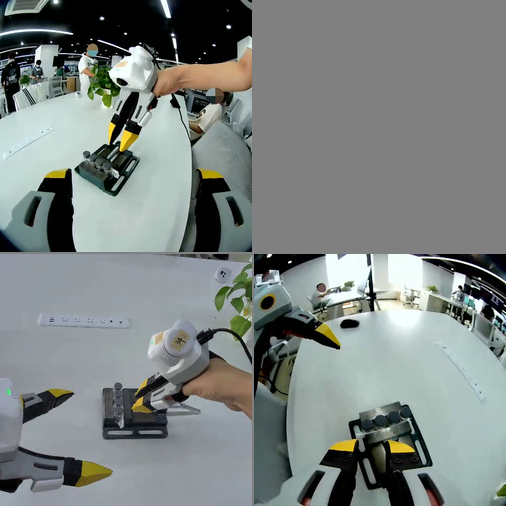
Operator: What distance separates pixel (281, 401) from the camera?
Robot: Around 22.5 cm
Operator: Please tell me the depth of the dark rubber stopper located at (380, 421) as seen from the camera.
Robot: Around 16.2 cm
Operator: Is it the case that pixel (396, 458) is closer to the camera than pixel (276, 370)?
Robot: Yes
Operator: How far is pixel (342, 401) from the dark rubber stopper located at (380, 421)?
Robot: Around 12.5 cm
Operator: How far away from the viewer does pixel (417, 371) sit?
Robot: Around 31.4 cm
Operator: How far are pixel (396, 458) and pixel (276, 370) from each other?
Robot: Around 203.6 cm
